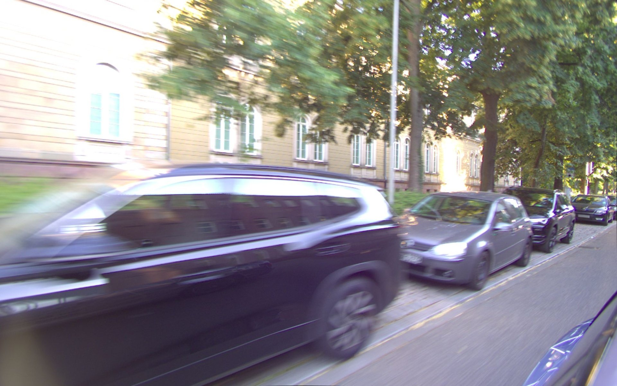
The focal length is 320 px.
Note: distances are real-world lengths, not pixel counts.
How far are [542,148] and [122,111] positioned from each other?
2528 centimetres

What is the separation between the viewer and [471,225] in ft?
16.9

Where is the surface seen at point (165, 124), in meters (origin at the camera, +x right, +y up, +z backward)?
(-7.03, 3.15, -16.17)

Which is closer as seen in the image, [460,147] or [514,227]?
[514,227]

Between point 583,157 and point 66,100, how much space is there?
3201 cm

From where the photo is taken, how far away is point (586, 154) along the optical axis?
26148 mm

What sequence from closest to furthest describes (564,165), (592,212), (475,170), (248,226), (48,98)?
(248,226), (48,98), (592,212), (564,165), (475,170)

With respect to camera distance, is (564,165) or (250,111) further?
(564,165)

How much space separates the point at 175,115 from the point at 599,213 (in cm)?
2188

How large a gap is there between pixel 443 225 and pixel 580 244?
780cm

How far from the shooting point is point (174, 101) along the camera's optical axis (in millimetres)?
4615

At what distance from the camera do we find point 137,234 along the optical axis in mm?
3170

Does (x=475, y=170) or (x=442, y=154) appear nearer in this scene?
(x=442, y=154)

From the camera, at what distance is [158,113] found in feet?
52.4

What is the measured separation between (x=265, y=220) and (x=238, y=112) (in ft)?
8.69

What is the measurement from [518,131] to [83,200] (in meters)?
25.9

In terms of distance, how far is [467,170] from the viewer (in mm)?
42724

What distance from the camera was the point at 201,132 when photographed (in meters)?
18.1

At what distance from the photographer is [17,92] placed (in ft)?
41.2

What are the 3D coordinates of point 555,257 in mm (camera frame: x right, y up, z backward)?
(6025, -1572, -7659)

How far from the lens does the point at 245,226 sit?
381 cm

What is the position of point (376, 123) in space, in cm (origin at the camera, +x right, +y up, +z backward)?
(356, 313, -1580)

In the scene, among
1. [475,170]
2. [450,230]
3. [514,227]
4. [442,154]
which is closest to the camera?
[450,230]
